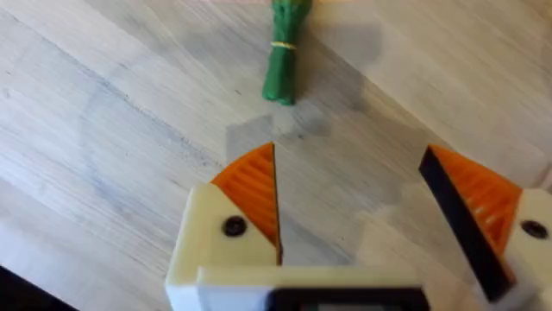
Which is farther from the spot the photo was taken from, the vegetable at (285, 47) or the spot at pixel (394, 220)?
spot at pixel (394, 220)

